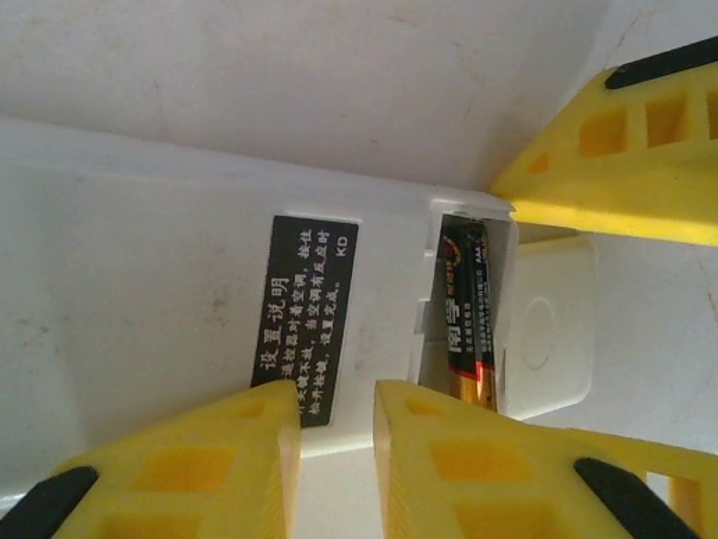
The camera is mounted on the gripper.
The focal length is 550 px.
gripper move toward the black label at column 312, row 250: 4 millimetres to the left, 24 millimetres up, 12 millimetres forward.
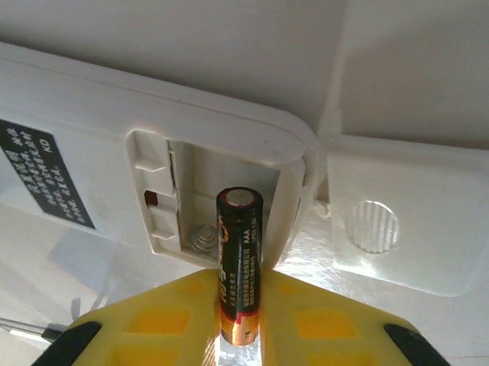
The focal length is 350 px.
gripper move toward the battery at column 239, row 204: 1 millimetre to the left, 32 millimetres up, 8 millimetres back.
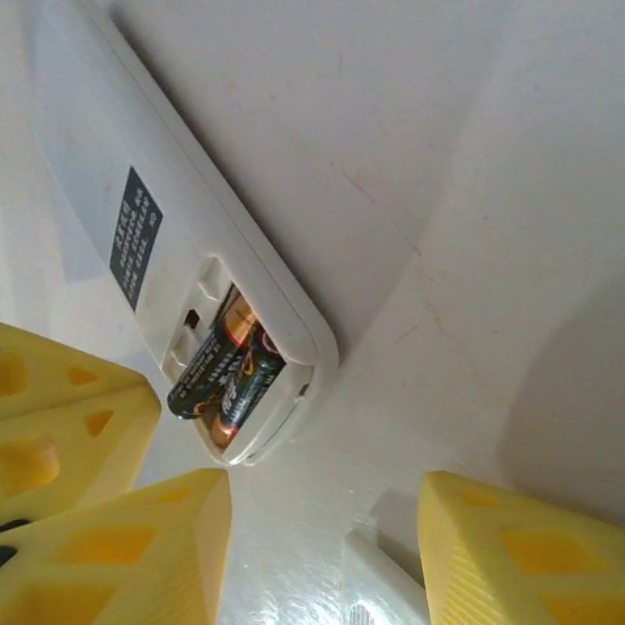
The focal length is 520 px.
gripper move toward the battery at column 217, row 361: 24 millimetres to the left, 10 millimetres up, 29 millimetres forward.
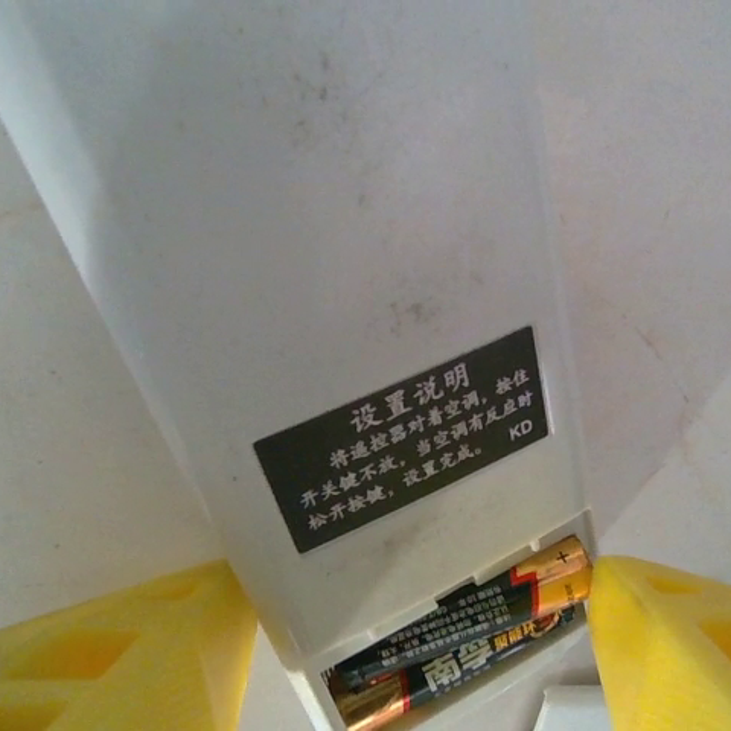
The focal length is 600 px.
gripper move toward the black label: 6 millimetres to the left, 29 millimetres up, 7 millimetres back.
